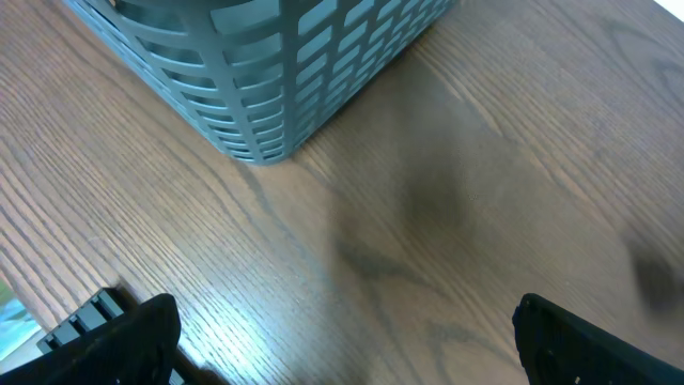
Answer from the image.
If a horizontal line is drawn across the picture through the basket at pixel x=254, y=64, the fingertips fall below it.
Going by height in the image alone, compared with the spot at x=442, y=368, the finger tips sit higher.
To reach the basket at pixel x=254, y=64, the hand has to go left.
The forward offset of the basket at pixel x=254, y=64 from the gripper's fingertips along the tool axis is 9.7 cm.
